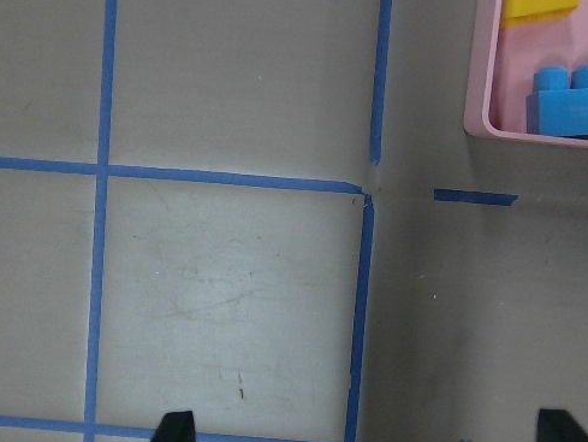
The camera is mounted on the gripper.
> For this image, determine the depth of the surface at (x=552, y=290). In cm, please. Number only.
48.6
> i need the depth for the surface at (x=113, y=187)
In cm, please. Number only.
50.8
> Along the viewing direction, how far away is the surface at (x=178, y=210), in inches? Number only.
19.9
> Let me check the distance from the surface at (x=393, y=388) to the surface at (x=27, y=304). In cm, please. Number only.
34.2
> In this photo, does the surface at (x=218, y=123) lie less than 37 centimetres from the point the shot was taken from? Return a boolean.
False
